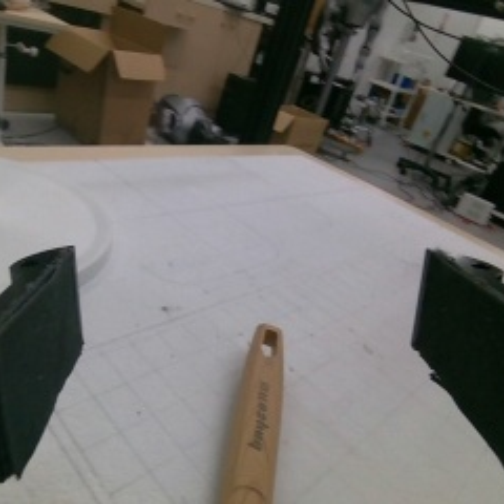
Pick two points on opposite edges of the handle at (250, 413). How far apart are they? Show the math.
Physical size: about 2.2 cm
Edge pixels: (234, 412), (280, 417)
Size in pixels = sqrt((280 - 234)^2 + (417 - 412)^2) = 46 px
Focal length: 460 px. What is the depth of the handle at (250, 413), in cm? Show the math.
Distance from the camera = focal length * physical size / size in pixels = 460 * 2.2 / 46 = 22.0 cm
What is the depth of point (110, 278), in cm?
31.7
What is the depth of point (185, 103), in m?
2.674
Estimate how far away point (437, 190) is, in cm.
343.7
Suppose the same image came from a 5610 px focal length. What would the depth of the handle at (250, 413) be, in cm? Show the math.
Distance from the camera = focal length * physical size / size in pixels = 5610 * 2.2 / 46 = 268.3 cm
